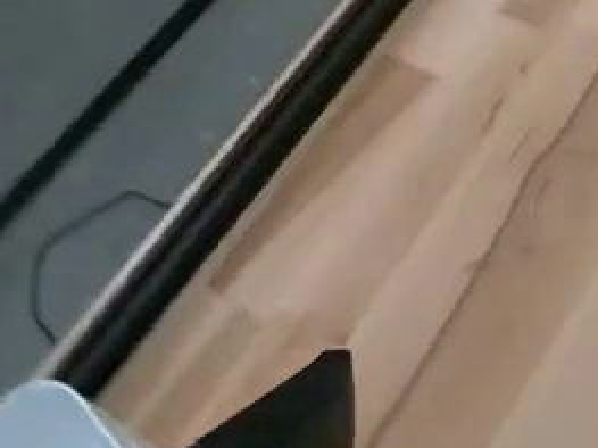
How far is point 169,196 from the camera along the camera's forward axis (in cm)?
155.2

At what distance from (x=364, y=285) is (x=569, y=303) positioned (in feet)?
0.336

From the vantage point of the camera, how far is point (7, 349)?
1496 millimetres

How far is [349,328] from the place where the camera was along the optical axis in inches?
14.41

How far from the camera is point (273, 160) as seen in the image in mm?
427

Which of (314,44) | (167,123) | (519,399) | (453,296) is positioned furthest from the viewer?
(167,123)

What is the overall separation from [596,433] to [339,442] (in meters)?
0.250

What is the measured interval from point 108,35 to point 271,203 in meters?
1.556

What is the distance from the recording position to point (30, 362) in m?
1.464

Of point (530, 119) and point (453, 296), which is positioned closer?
point (453, 296)

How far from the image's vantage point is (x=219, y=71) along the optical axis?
1.679 metres

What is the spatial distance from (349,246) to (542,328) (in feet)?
0.361

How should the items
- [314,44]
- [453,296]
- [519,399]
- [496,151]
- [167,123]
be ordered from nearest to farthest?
[519,399] < [453,296] < [496,151] < [314,44] < [167,123]

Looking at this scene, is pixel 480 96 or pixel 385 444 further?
pixel 480 96

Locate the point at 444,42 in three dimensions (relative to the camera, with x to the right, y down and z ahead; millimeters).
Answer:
(87, -108, 434)

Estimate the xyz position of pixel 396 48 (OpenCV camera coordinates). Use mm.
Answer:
(60, -105, 444)

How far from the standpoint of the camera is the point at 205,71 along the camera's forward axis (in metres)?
1.692

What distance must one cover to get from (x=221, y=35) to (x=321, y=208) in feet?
4.601

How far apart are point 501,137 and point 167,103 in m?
1.365

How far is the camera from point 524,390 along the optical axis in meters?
0.321

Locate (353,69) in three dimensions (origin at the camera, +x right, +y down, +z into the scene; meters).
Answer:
(0.034, -0.092, 0.444)

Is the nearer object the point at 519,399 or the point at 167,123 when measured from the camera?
the point at 519,399

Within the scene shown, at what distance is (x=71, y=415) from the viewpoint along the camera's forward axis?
302 millimetres
